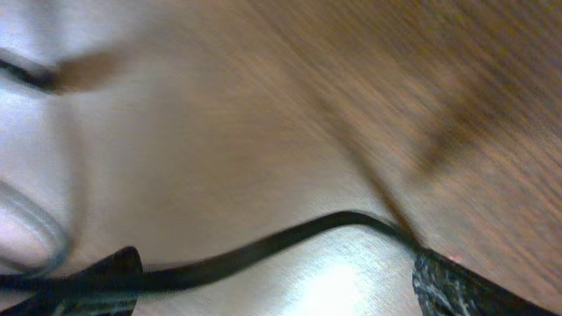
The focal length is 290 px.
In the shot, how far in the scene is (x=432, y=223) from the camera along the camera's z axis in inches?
4.50

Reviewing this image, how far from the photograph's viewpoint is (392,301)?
0.432 feet

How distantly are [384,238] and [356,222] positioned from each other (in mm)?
13

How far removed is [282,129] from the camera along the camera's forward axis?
115mm

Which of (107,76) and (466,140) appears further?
(107,76)

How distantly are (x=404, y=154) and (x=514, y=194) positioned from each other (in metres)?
0.042

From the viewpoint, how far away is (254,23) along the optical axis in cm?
10.3

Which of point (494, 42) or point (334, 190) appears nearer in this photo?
point (494, 42)

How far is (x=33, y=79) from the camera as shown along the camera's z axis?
13.4 centimetres

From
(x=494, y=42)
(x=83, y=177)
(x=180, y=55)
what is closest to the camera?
(x=494, y=42)

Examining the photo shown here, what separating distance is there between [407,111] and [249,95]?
59mm

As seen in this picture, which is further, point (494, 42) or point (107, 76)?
point (107, 76)

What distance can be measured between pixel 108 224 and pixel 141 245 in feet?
0.072

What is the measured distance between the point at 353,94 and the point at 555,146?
6.9cm

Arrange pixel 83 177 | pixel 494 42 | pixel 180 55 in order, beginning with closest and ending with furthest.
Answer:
1. pixel 494 42
2. pixel 180 55
3. pixel 83 177

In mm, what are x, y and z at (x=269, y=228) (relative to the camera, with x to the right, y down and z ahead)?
(-4, 33, 133)

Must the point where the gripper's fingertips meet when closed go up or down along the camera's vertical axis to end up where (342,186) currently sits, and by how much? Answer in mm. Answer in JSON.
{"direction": "up", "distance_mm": 23}

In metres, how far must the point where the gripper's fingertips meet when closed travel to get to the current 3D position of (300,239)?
0.038

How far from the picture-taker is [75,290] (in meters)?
0.066

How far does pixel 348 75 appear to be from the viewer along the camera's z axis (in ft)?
0.335

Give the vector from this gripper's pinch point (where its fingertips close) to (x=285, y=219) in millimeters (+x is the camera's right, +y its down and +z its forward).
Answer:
(4, -6, 35)

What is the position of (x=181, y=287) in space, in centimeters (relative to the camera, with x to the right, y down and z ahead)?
(-5.5, 7.4, 16.1)

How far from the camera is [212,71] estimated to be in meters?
0.113

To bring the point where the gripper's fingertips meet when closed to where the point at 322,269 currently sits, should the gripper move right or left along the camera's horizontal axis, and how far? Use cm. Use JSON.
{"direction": "right", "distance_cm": 2.1}

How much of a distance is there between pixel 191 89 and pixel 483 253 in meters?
0.136

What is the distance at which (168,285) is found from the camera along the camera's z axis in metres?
0.162

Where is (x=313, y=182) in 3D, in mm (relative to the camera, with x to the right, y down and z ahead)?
(15, 10, 120)
